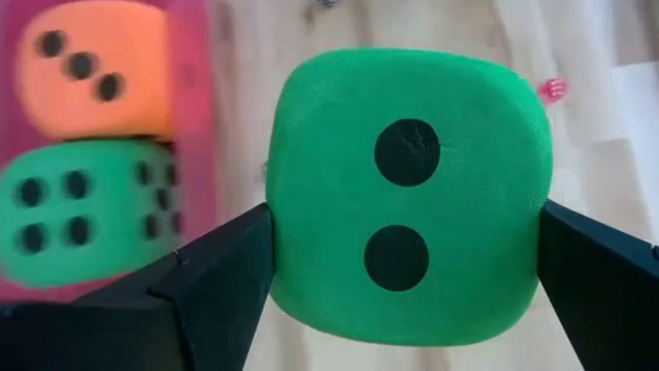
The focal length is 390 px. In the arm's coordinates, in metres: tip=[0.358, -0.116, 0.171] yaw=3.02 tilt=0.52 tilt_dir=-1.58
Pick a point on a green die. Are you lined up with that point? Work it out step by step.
Green die: at (406, 187)
Spot straight below the gripper: (411, 222)
Gap right in the image ≈ -0.001 m
Gap up in the image ≈ 0.008 m
Image right, in the arm's axes = (cos(yaw), sin(yaw)) = (cos(3.02), sin(3.02)) = (-0.993, 0.121)
Image up, in the arm's axes = (-sin(yaw), cos(yaw)) = (-0.121, -0.993)
Move = gap right * image right + gap up * image up = -0.001 * (-0.993, 0.121) + 0.008 * (-0.121, -0.993) = (0.000, -0.008) m
New position = tip + move = (0.358, -0.116) + (0.000, -0.008) = (0.358, -0.124) m
Length of the move = sqrt(0.000^2 + (-0.008)^2) = 0.008 m
Lined up (within 0.02 m)? 0.008 < 0.02, so yes
